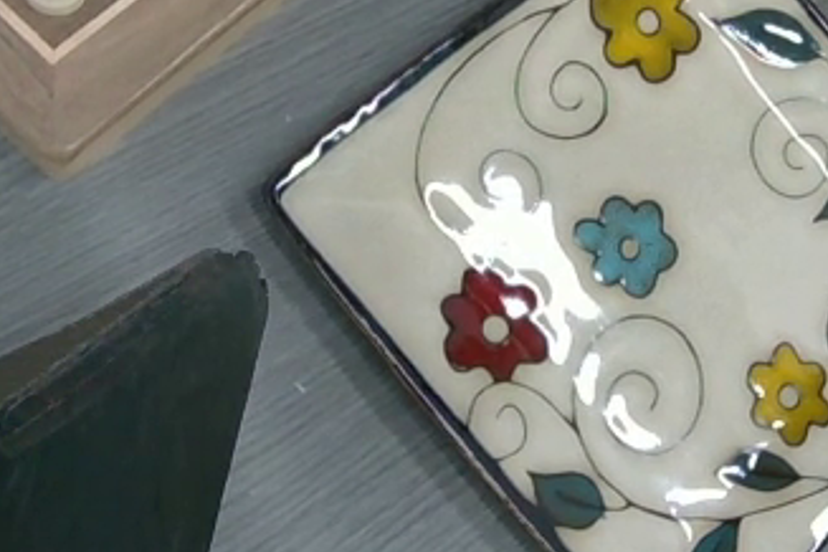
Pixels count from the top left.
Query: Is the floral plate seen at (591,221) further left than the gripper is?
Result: no
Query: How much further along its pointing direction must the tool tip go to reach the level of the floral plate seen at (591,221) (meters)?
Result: 0.121
